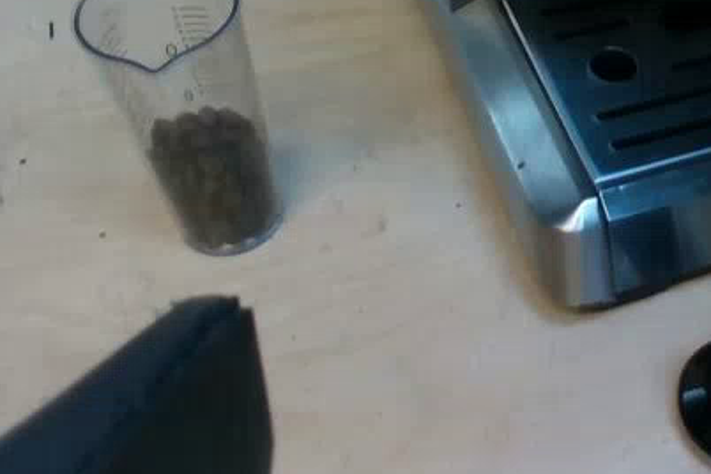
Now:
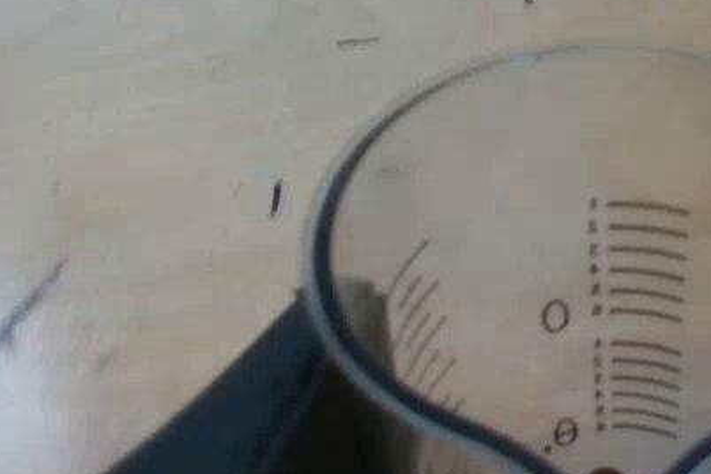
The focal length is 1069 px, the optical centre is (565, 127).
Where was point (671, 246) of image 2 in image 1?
[196, 23]
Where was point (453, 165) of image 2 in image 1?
[111, 2]
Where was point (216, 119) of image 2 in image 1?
out of view
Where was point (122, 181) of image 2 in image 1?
out of view
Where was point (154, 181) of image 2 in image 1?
out of view
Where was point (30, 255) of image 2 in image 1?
out of view
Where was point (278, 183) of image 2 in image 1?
[54, 21]
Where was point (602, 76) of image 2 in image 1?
out of view
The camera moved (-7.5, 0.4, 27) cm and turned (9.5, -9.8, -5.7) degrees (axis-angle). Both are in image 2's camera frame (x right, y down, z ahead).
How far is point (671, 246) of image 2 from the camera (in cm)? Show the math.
Same point in image 1: (196, 23)
Lens distortion: small
Corrected for the turn = (196, 23) rotated by (-9.5, 9.8, 5.7) degrees = (395, 176)
Parallax in x = 395 - 671 = -276 px
Pixels from centre = 395 - 565 = -170 px
Depth = (focal length * move right - pixels from centre * move ahead) / parallax = (1069 * (-7.5) - (-170) * 27) / (-276) = (-8017.5 - (-4590)) / (-276) = -3427.5 / (-276) = 12.4 cm
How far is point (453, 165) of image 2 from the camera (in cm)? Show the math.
Same point in image 1: (111, 2)
Lens distortion: small
Corrected for the turn = (111, 2) rotated by (-9.5, 9.8, 5.7) degrees = (322, 149)
Parallax in x = 322 - 453 = -131 px
Pixels from centre = 322 - 565 = -243 px
Depth = (focal length * move right - pixels from centre * move ahead) / parallax = (1069 * (-7.5) - (-243) * 27) / (-131) = (-8017.5 - (-6561)) / (-131) = -1456.5 / (-131) = 11.1 cm
